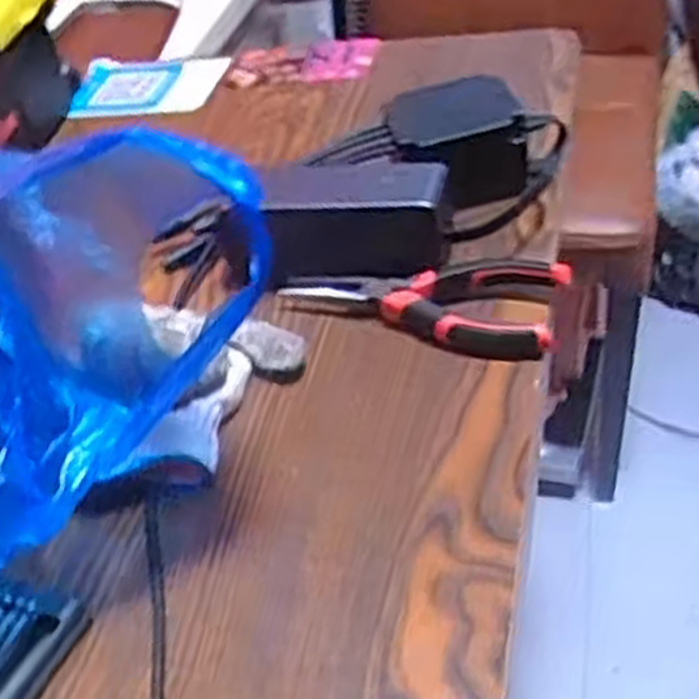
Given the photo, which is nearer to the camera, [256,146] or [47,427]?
[47,427]

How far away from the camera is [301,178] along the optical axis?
0.58 m

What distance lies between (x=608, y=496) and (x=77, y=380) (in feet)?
3.25

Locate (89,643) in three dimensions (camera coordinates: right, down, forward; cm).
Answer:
(-11.3, 12.7, 41.8)

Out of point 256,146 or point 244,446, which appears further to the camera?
point 256,146

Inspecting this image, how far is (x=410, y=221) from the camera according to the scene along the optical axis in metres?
0.57

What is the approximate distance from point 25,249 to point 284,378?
5.71 inches

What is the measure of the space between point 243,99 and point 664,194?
851 millimetres

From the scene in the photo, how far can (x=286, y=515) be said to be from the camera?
468mm

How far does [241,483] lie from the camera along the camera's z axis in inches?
19.26

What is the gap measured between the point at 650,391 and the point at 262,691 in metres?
1.14

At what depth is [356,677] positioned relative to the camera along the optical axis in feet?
1.29

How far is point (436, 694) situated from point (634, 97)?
98.7 centimetres

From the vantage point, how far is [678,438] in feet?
4.54

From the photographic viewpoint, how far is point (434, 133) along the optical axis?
622mm

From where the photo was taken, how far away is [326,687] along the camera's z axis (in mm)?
389

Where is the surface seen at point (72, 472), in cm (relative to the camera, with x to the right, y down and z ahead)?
(-13.1, 5.9, 46.5)

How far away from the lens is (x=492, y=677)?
0.39 metres

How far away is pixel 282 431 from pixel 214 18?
2.908 feet

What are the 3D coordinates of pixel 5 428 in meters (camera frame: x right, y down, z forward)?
(-0.158, 0.037, 0.455)
